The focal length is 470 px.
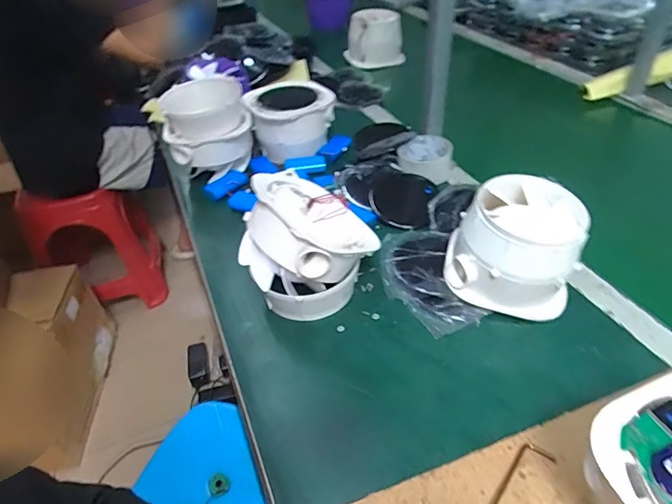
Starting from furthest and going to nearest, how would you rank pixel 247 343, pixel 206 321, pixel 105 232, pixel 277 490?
pixel 206 321
pixel 105 232
pixel 247 343
pixel 277 490

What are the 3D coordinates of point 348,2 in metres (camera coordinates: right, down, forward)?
(0.048, -0.934, 1.743)

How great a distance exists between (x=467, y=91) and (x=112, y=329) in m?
1.35

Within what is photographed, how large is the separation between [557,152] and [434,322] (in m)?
0.76

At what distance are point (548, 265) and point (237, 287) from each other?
13.99 inches

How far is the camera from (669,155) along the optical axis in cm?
92.3

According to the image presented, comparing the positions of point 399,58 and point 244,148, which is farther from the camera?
point 399,58

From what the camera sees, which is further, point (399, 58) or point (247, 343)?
point (399, 58)

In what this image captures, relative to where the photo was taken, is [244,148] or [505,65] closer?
[244,148]

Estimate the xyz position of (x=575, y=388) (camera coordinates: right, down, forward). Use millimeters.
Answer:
(234, 134, 454)

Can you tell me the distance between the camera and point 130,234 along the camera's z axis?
1578 millimetres

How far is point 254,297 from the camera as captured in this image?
0.56 meters

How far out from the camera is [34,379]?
1291mm

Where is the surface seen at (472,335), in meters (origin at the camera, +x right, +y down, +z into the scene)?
(0.148, 0.091, 0.505)

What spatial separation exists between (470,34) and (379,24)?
10.80 inches

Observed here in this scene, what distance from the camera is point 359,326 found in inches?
20.94

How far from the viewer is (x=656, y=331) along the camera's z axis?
50.1 centimetres

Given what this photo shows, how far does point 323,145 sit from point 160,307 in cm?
118.8

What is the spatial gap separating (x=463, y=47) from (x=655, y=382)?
1.24 m

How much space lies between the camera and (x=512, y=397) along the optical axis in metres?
0.46

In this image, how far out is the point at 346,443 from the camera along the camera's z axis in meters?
0.46

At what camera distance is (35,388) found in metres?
1.29

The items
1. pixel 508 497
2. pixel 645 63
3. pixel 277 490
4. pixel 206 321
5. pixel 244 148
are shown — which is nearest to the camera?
pixel 508 497
